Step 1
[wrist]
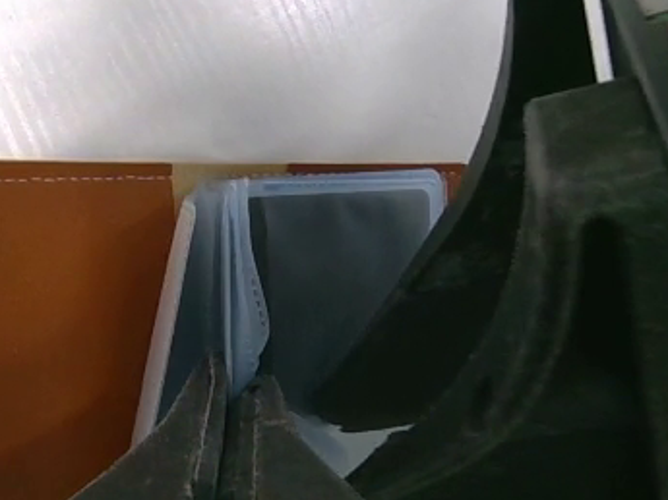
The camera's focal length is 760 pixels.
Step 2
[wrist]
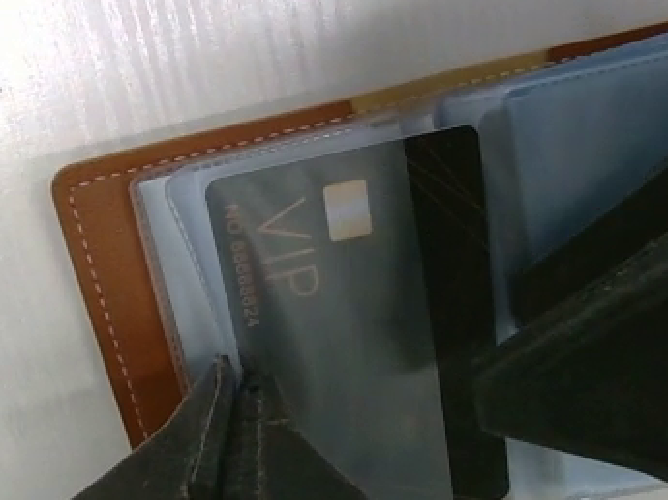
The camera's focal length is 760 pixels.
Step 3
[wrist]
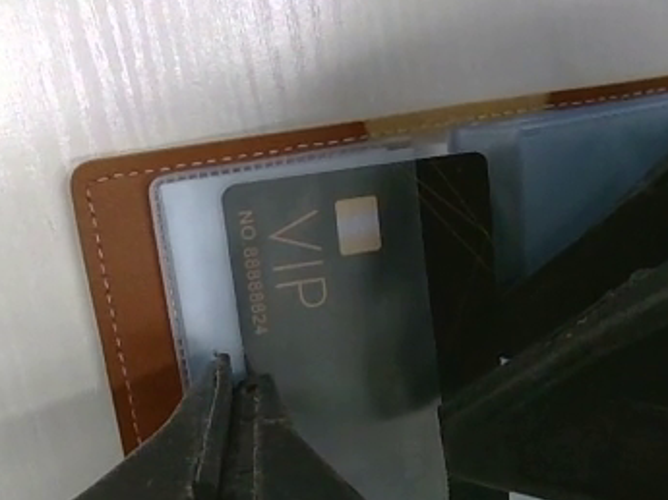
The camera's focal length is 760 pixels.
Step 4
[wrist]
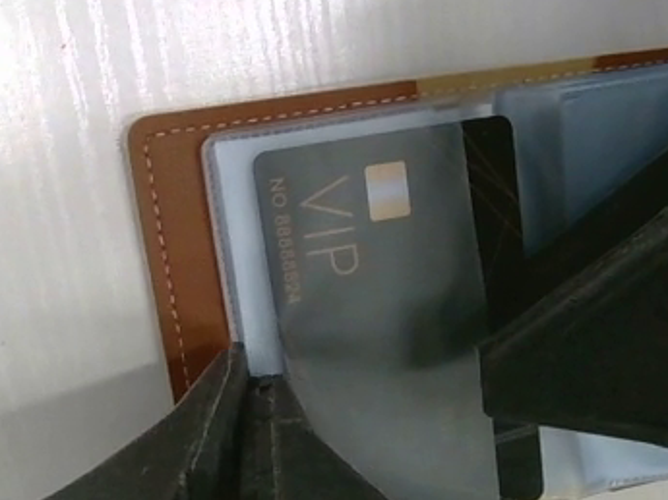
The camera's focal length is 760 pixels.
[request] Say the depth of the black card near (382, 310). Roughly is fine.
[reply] About 15 cm.
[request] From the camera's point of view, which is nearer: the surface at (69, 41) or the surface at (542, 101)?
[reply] The surface at (69, 41).
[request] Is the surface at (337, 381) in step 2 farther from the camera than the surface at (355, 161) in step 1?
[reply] Nope.
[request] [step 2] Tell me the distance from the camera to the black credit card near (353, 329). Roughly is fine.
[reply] About 15 cm.
